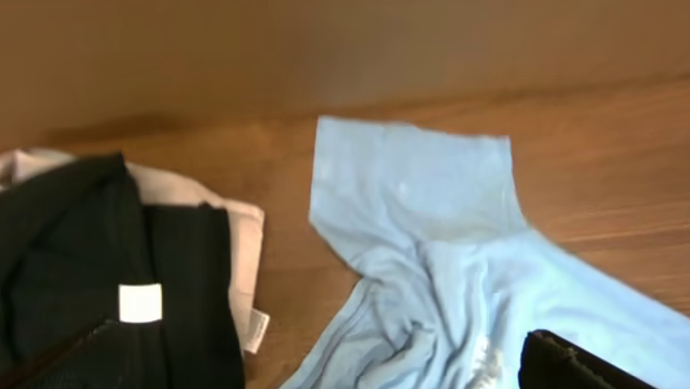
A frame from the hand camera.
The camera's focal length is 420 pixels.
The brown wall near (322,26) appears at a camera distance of 307mm.
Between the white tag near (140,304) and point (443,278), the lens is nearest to the white tag near (140,304).
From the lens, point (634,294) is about 400mm away.
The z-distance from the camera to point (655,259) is 408mm.
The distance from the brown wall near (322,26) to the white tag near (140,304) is 243mm.
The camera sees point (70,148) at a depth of 464mm.
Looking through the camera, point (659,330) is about 390mm away.
